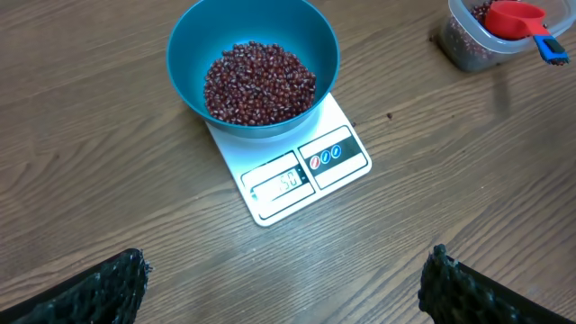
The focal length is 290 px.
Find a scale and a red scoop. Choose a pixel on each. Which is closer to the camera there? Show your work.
Scale: pixel (292, 166), depth ≈ 33.2 cm
Red scoop: pixel (515, 18), depth ≈ 36.7 cm
Compare the depths: 33.2 < 36.7
Closer to the camera: scale
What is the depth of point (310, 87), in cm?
32.9
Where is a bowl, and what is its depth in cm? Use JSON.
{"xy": [219, 23], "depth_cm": 32.6}
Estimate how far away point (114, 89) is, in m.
0.38
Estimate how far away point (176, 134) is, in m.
0.36
